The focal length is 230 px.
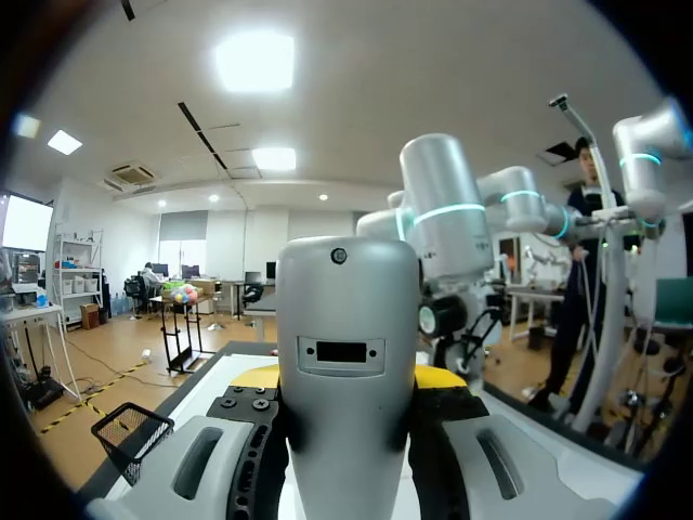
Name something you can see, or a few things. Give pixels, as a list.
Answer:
- probe [347,369]
- black basket [131,434]

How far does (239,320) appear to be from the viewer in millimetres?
4079

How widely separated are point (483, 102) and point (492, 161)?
141.7 centimetres

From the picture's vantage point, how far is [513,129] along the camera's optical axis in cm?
179.9

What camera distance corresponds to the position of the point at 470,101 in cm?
157.0

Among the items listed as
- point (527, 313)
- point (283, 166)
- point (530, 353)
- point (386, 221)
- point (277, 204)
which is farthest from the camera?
point (277, 204)

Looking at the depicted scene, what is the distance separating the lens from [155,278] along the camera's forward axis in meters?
3.51

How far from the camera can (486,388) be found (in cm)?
37.4

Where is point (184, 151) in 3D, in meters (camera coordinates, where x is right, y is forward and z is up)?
(-2.278, 2.197, 1.596)

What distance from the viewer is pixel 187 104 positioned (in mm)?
1364

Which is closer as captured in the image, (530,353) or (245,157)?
(530,353)

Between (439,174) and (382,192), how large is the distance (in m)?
4.32

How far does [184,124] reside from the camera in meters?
1.64

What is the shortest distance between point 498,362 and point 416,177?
2.60 metres

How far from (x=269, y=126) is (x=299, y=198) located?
241.4 centimetres

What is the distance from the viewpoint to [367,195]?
4454 millimetres

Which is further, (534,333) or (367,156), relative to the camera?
(367,156)

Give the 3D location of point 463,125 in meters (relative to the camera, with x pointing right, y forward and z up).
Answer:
(1.267, 1.996, 1.619)
